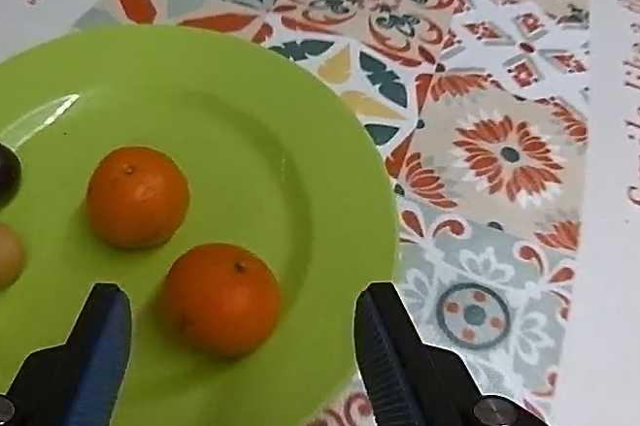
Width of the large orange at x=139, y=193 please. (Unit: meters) 0.039m
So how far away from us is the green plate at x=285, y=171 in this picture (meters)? 0.255m
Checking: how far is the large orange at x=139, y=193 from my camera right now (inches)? 8.6in
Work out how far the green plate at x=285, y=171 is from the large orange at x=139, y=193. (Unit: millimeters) 67mm
